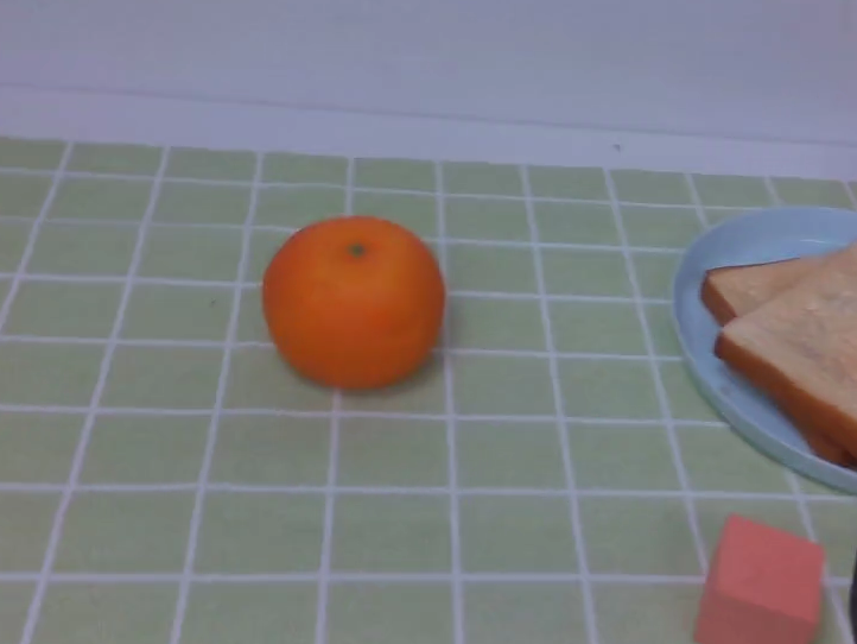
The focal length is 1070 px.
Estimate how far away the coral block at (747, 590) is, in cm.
35.7
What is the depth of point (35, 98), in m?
0.58
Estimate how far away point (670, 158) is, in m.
0.62
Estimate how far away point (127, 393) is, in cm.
44.4
